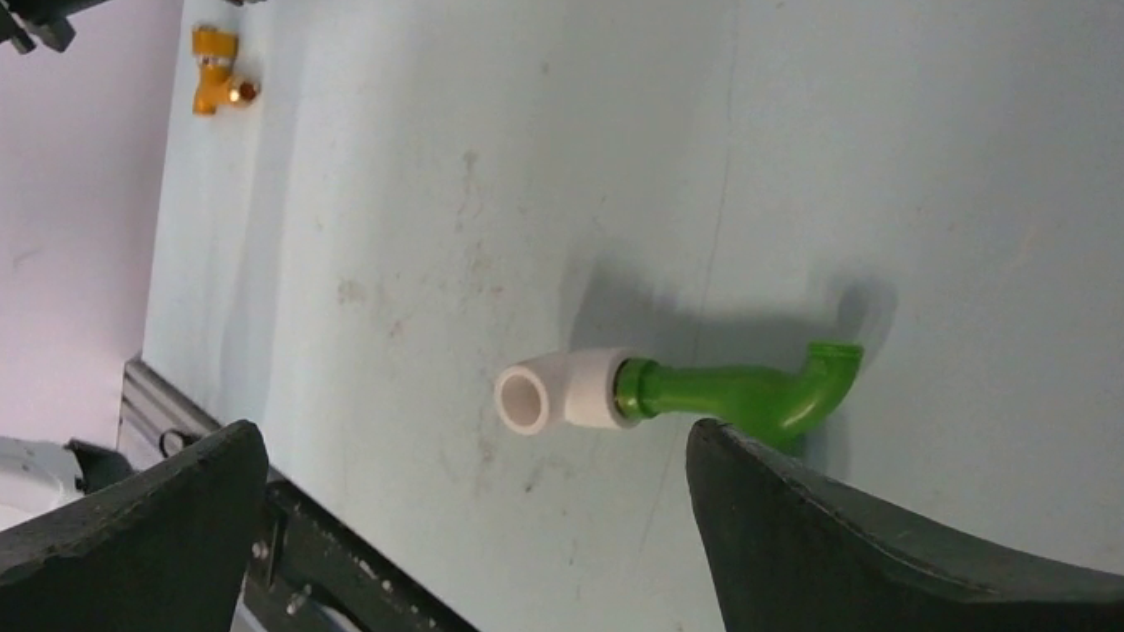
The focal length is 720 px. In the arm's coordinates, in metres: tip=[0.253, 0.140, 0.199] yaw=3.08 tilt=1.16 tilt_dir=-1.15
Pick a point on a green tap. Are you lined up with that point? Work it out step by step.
Green tap: at (776, 402)
Spot straight below the gripper: (806, 410)
Offset right in the image: about -0.010 m
Offset up in the image: about 0.003 m
Image right, in the arm's axes = (cos(yaw), sin(yaw)) = (cos(3.08), sin(3.08)) = (-0.998, 0.062)
Image up, in the arm's axes = (-sin(yaw), cos(yaw)) = (-0.062, -0.998)
Move = offset right * image right + offset up * image up = -0.010 * (-0.998, 0.062) + 0.003 * (-0.062, -0.998) = (0.010, -0.004) m
Goal = tip + move = (0.253, 0.140) + (0.010, -0.004) = (0.263, 0.136) m
Length of the move = sqrt(0.010^2 + (-0.004)^2) = 0.011 m
Lined up (within 0.02 m)? 0.011 < 0.02, so yes
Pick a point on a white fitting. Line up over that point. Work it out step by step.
White fitting: at (556, 385)
Spot straight below the gripper: (806, 410)
Offset right in the image: about -0.102 m
Offset up in the image: about 0.011 m
Image right, in the arm's axes = (cos(yaw), sin(yaw)) = (cos(3.08), sin(3.08)) = (-0.998, 0.062)
Image up, in the arm's axes = (-sin(yaw), cos(yaw)) = (-0.062, -0.998)
Move = offset right * image right + offset up * image up = -0.102 * (-0.998, 0.062) + 0.011 * (-0.062, -0.998) = (0.101, -0.017) m
Goal = tip + move = (0.253, 0.140) + (0.101, -0.017) = (0.354, 0.123) m
Length of the move = sqrt(0.101^2 + (-0.017)^2) = 0.102 m
Lined up to begin with (within 0.02 m)? 0.102 >= 0.02, so no
